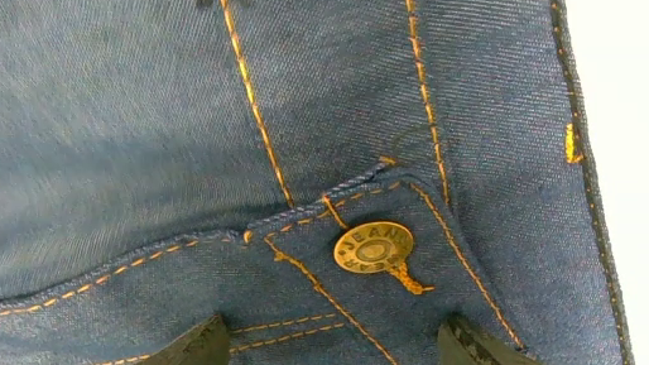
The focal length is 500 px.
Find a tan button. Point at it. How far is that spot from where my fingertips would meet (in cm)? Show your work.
Where the fingertips would meet: at (334, 325), depth ≈ 14.9 cm
Tan button: at (371, 248), depth ≈ 12.9 cm
Forward = object depth - fingertip depth = 12.9 - 14.9 = -2.0 cm
Right of the fingertips ≈ 1.0 cm
Down from the fingertips ≈ -2.3 cm
Total distance = √(forward² + right² + down²) = √((-2.0)² + 1.0² + (-2.3)²) = 3.2 cm
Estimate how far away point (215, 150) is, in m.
0.12
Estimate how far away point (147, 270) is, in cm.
13.3
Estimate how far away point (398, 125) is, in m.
0.11
